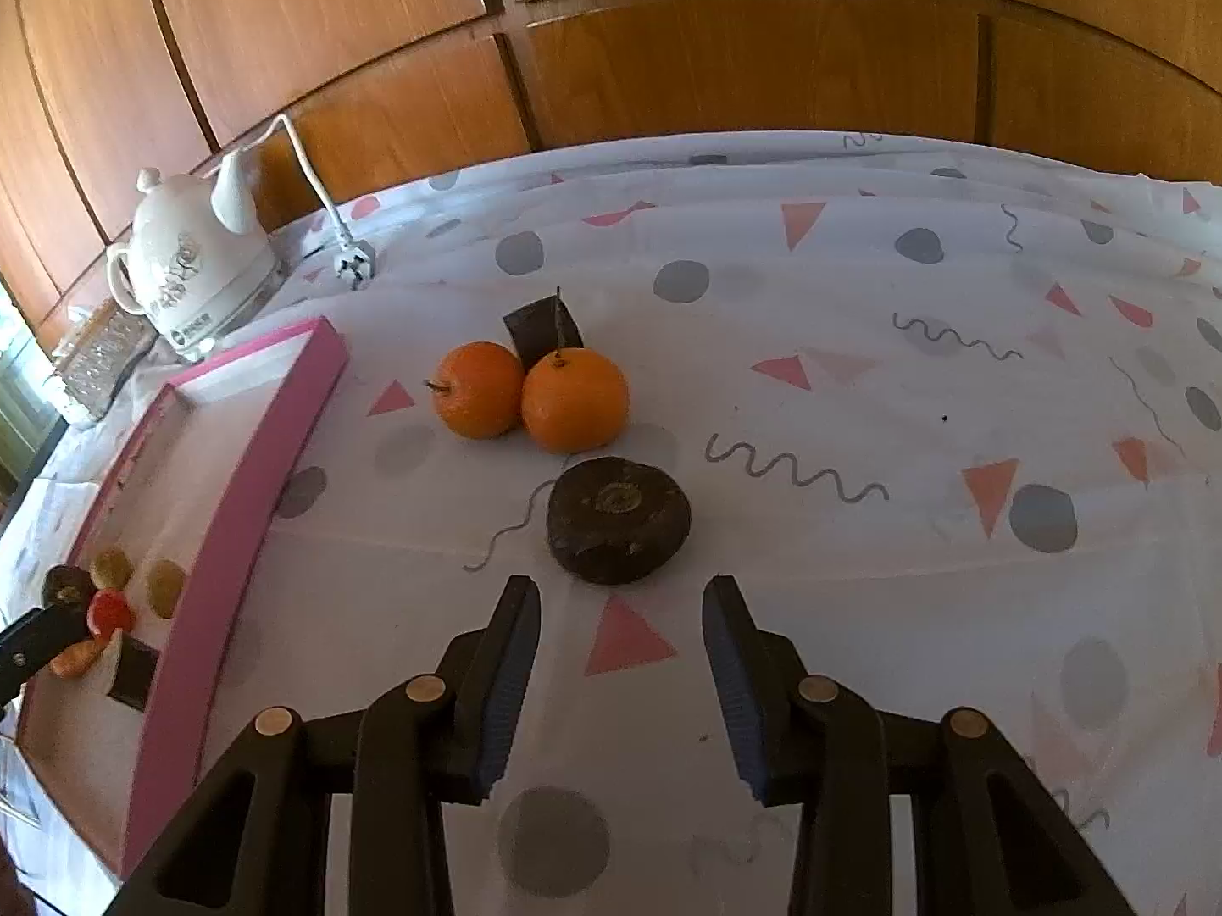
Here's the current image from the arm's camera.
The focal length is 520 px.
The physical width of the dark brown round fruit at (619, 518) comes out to 42 mm.
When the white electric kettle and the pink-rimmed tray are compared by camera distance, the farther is the white electric kettle.
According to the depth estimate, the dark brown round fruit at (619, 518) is 149 mm from the camera.
